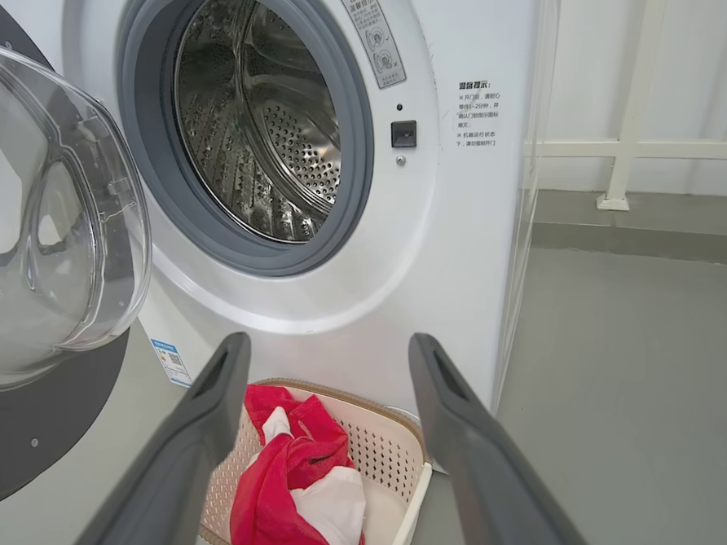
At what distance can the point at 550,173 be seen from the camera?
1.328 m

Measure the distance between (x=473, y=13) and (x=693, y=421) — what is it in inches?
27.33

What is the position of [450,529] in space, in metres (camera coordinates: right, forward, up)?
(0.116, 0.513, -0.340)

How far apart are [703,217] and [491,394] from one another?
102.9 cm

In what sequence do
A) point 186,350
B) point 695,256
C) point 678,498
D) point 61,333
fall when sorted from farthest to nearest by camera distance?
1. point 695,256
2. point 186,350
3. point 678,498
4. point 61,333

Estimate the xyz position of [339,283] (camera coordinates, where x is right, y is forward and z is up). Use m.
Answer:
(-0.030, 0.492, -0.014)

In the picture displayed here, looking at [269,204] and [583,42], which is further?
[583,42]

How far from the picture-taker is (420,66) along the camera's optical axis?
34.8cm

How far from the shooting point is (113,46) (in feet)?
1.511

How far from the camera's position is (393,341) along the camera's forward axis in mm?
475

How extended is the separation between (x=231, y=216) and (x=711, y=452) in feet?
2.598

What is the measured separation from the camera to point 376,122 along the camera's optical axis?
1.271ft

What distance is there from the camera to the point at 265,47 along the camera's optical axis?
0.760 meters

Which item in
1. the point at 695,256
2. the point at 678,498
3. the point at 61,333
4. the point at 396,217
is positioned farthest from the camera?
the point at 695,256

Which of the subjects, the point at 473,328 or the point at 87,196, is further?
the point at 473,328

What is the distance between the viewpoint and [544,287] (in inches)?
40.51

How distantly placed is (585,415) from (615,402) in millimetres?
65

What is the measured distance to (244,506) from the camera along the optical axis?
1.412 ft

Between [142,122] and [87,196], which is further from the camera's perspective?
[142,122]

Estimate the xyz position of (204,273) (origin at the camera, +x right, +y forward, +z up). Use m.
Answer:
(-0.238, 0.583, -0.001)

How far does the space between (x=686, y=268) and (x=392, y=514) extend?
3.214ft

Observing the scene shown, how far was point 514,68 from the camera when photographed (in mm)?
312

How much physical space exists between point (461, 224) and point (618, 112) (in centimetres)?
108.2
